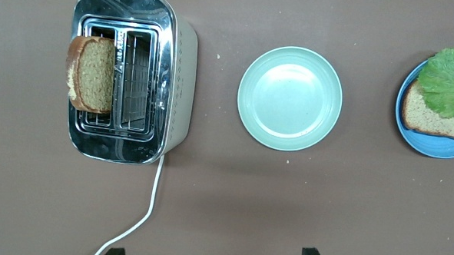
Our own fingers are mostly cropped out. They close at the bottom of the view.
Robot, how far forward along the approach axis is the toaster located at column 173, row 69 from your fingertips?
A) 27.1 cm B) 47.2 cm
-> A
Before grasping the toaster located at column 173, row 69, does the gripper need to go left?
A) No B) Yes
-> B
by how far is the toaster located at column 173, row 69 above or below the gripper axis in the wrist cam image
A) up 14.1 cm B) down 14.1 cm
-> A
